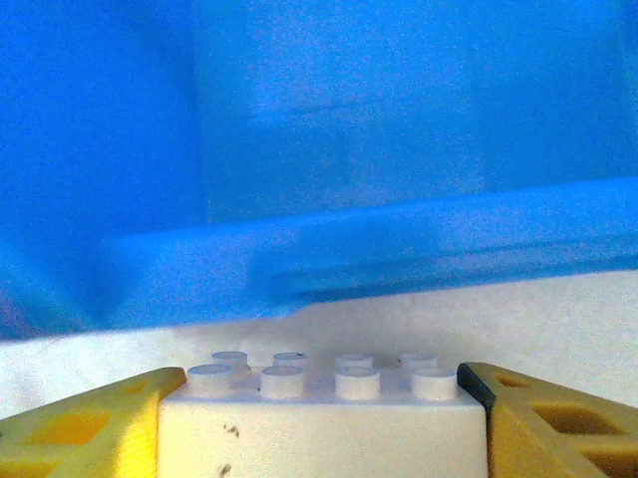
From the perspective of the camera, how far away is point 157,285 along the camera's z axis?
0.061 metres

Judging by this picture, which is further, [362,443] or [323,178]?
[323,178]

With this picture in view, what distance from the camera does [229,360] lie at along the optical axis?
0.286ft

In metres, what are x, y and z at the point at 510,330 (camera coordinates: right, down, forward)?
(0.056, 0.025, 0.110)

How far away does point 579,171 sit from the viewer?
111 millimetres

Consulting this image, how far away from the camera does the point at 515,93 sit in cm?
11.3

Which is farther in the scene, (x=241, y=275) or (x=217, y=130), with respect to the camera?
(x=217, y=130)

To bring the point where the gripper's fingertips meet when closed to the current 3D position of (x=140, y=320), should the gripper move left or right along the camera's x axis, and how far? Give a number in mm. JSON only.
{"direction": "left", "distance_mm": 28}

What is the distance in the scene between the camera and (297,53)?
0.386ft

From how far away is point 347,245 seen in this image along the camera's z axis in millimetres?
60

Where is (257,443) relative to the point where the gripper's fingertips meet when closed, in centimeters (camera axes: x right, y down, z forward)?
(-1.2, 0.2, -2.2)

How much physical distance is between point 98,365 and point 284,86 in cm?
10.1

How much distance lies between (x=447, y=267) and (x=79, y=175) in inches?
2.35

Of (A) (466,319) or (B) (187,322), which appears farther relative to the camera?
(A) (466,319)

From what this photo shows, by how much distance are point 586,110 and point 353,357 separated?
97 mm

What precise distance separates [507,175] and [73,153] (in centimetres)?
10.6

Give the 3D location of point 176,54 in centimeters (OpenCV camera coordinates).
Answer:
(-3.8, -5.1, 10.7)

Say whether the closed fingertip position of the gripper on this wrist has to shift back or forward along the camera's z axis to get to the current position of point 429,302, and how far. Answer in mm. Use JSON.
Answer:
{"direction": "forward", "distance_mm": 19}

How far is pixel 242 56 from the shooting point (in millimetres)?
118

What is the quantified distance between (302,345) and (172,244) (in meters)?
0.063

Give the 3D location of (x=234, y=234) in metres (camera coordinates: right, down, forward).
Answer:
(-0.012, -0.001, 0.061)

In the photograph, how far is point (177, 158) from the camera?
99 mm

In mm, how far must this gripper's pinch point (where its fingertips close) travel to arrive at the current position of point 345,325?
24

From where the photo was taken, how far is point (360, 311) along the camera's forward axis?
11.3 cm

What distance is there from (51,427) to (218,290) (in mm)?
41
